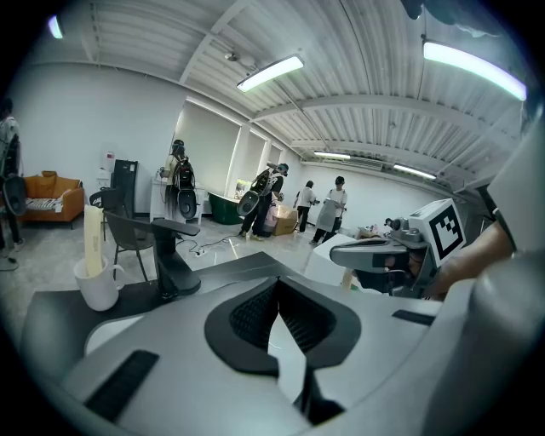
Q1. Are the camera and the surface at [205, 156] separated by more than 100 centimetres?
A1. yep

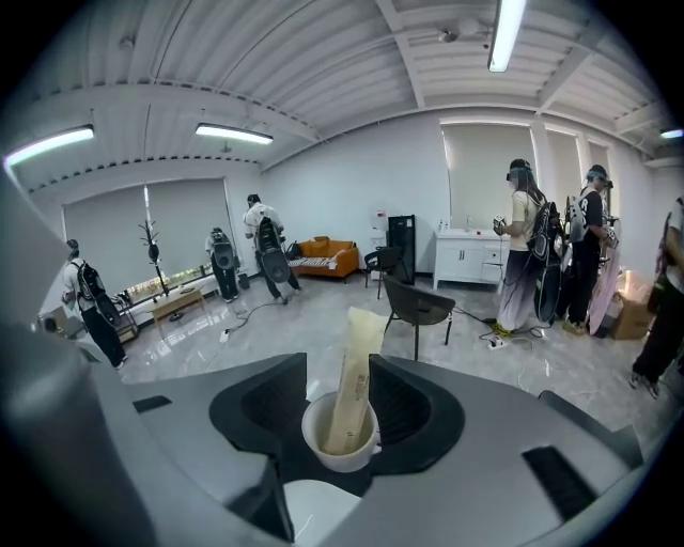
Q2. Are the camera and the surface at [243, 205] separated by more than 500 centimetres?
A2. nope

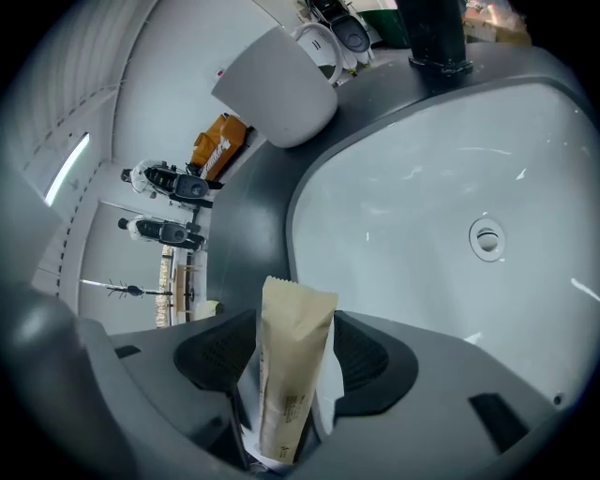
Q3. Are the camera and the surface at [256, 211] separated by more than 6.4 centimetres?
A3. yep

